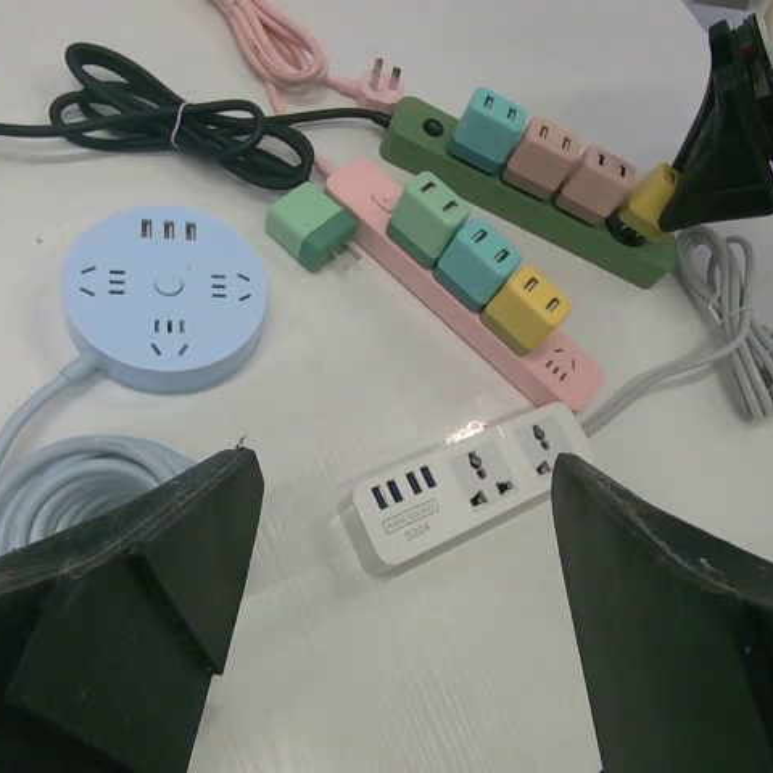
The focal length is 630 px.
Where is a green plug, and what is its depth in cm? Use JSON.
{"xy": [308, 224], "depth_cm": 39.9}
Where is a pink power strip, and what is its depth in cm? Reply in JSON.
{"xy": [558, 371], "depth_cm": 42.0}
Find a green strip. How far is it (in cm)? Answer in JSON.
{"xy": [411, 148], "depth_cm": 46.1}
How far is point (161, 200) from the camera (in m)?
0.40
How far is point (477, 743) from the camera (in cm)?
33.6
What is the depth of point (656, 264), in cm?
49.4
